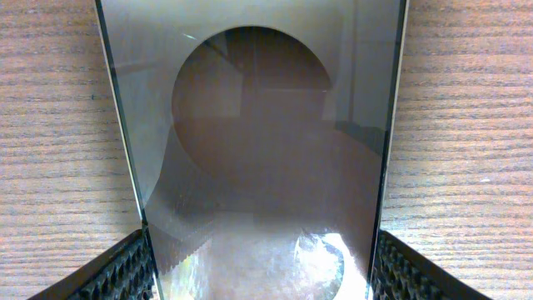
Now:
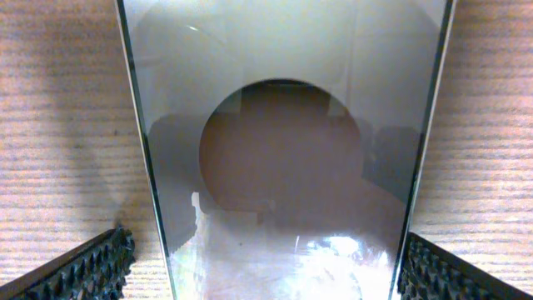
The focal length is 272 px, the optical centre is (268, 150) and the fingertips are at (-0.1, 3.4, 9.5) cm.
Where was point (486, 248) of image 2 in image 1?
[462, 211]
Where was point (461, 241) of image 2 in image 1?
[439, 204]
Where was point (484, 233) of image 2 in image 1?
[460, 195]
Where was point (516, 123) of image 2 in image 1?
[484, 82]
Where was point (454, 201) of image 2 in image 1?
[429, 162]
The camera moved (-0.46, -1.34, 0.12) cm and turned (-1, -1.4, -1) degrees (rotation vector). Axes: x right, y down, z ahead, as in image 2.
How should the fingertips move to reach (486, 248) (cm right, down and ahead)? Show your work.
Match in image 1: (462, 211)
Lens distortion: small
Corrected for the turn = (462, 211) rotated by (1, 1.4, 1) degrees = (470, 211)
Shift in y = 211 - 248 = -37 px
Pixels from centre = 211 - 150 = 61 px
Depth = (focal length * move down - pixels from centre * move ahead) / shift = (272 * (-1.34) - 61 * 0.12) / (-37) = (-364.48 - 7.32) / (-37) = -371.8 / (-37) = 10.0 cm
Right of the camera = (x - centre x) * depth / focal length = (486 - 268) * 10.0 / 272 = 8.0 cm
Down from the camera = (y - centre y) * depth / focal length = (248 - 150) * 10.0 / 272 = 3.6 cm
Offset = (right, down, depth) - fingertips = (8.0, 3.6, 10.0) - (-0.1, 3.4, 9.5) = (8.1, 0.2, 0.5) cm
Between the fingers? no
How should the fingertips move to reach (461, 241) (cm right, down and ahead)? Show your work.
Match in image 1: (439, 204)
Lens distortion: small
Corrected for the turn = (439, 204) rotated by (1, 1.4, 1) degrees = (447, 203)
Shift in y = 203 - 241 = -38 px
Pixels from centre = 203 - 150 = 53 px
Depth = (focal length * move down - pixels from centre * move ahead) / shift = (272 * (-1.34) - 53 * 0.12) / (-38) = (-364.48 - 6.36) / (-38) = -370.84 / (-38) = 9.8 cm
Right of the camera = (x - centre x) * depth / focal length = (461 - 268) * 9.8 / 272 = 7.0 cm
Down from the camera = (y - centre y) * depth / focal length = (241 - 150) * 9.8 / 272 = 3.3 cm
Offset = (right, down, depth) - fingertips = (7.0, 3.3, 9.8) - (-0.1, 3.4, 9.5) = (7.1, -0.1, 0.3) cm
Between the fingers? no
